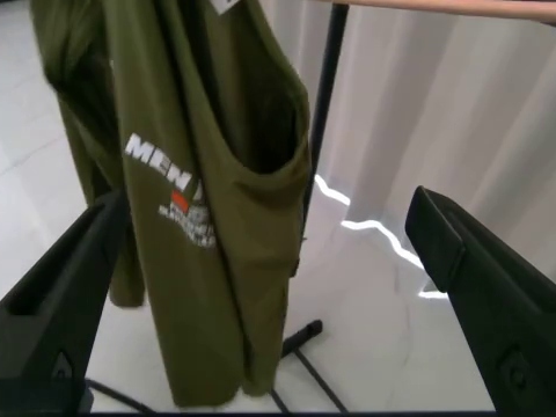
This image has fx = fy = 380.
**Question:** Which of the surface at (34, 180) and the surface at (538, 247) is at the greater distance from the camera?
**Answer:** surface at (34, 180)

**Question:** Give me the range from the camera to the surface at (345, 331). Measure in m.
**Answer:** 1.28

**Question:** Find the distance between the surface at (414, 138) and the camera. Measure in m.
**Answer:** 1.30

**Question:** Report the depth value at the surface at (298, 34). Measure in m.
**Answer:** 1.40

